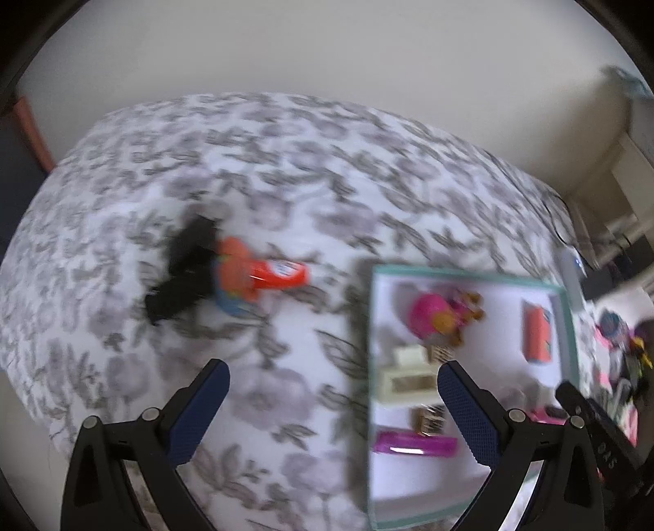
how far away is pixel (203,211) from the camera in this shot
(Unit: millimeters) Somewhere near 254 mm.
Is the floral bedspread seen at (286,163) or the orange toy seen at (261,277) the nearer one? The orange toy is closer.
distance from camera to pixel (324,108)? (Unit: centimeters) Estimated at 35.9 cm.
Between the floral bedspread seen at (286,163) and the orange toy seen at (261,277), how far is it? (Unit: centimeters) About 18.0 cm apart.
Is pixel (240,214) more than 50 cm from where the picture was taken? No.
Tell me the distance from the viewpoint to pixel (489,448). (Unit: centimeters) About 5.7 cm.
